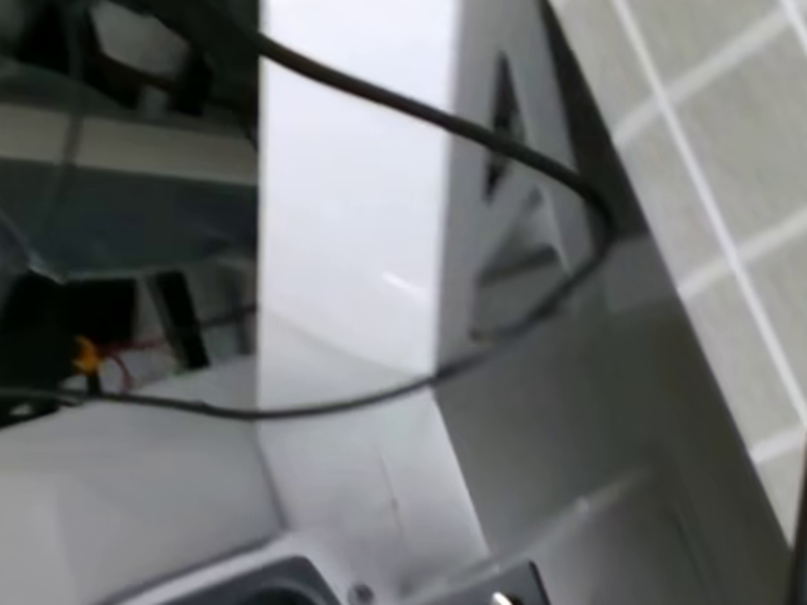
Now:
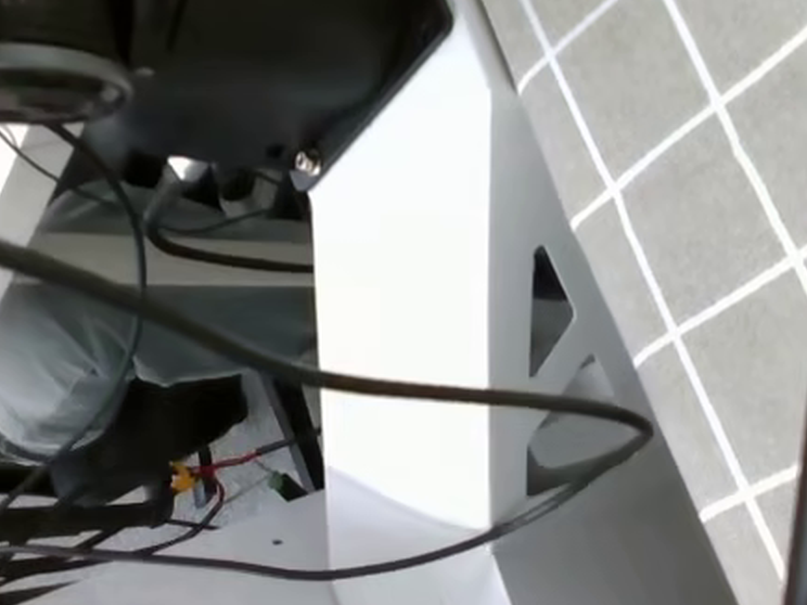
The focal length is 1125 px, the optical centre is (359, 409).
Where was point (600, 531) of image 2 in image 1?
[537, 375]
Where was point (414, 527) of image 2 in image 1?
[351, 370]
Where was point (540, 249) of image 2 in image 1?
[502, 55]
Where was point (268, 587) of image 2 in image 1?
[192, 441]
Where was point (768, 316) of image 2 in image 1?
[767, 72]
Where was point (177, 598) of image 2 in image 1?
[96, 451]
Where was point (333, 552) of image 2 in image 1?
[262, 396]
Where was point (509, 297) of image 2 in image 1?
[468, 104]
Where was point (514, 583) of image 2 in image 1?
[454, 421]
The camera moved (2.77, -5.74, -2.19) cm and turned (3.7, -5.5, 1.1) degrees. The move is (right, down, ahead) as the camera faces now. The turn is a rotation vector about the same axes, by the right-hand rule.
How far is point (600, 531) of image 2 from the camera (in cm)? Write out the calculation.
Same point in image 1: (537, 375)
Lens distortion: small
With the camera's turn undone = (537, 375) rotated by (-3.7, 5.5, -1.1) degrees = (650, 443)
Shift in y = 443 − 531 = -88 px
Pixels from centre = 443 − 409 = 34 px
Depth = (focal length × move down − pixels from centre × move ahead) ÷ shift = (1125 × (-5.74) − 34 × (-2.19)) ÷ (-88) = (-6457.5 − (-74.46)) ÷ (-88) = -6383.04 ÷ (-88) = 72.5 cm
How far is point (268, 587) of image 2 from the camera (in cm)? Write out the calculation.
Same point in image 1: (192, 441)
Lens distortion: small
With the camera's turn undone = (192, 441) rotated by (-3.7, 5.5, -1.1) degrees = (302, 515)
Shift in y = 515 − 587 = -72 px
Pixels from centre = 515 − 409 = 106 px
Depth = (focal length × move down − pixels from centre × move ahead) ÷ shift = (1125 × (-5.74) − 106 × (-2.19)) ÷ (-72) = (-6457.5 − (-232.14)) ÷ (-72) = -6225.36 ÷ (-72) = 86.5 cm
